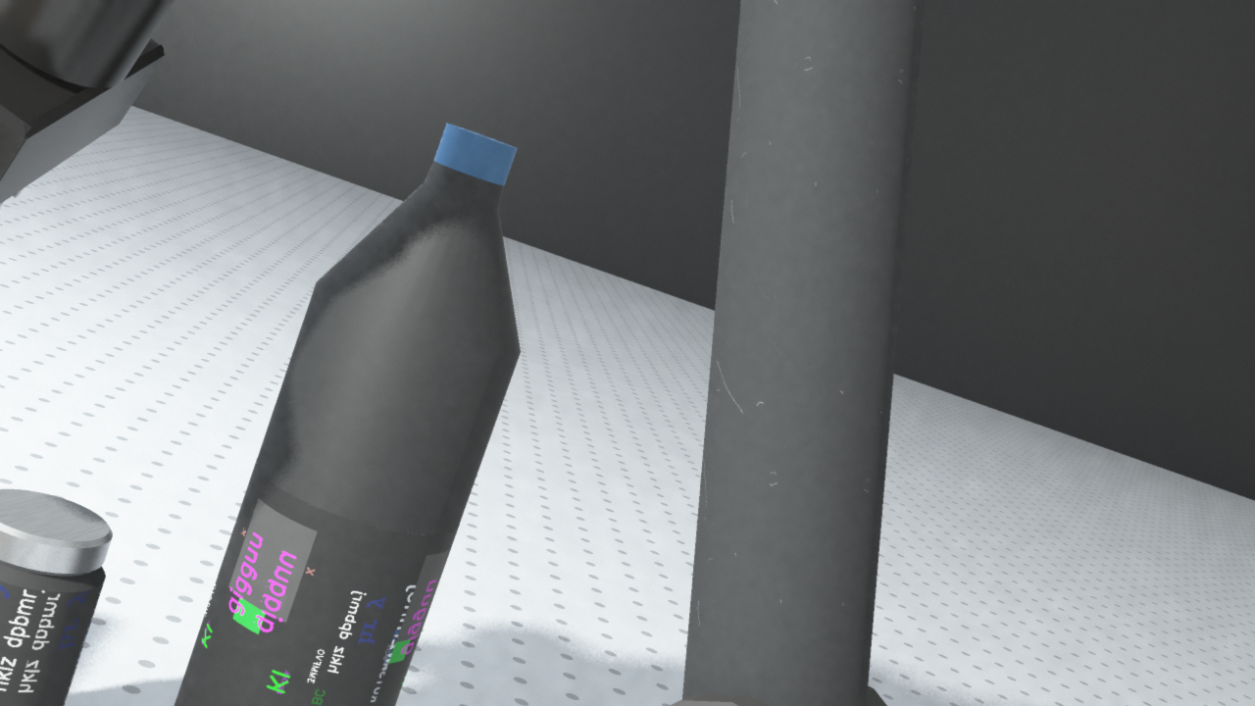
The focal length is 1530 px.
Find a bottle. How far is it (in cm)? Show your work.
Position in the image: (369, 453)
Opposite edges: (275, 402), (478, 470)
Span in the image = √((478 - 275)² + (470 - 402)²) = 214 px
True span ≈ 8.5 cm
Depth = focal length · true span / span in the image = 1530 · 8.5 / 214 = 60.8 cm
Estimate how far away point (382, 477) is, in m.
0.592
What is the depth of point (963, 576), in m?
1.746
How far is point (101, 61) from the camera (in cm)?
48.3
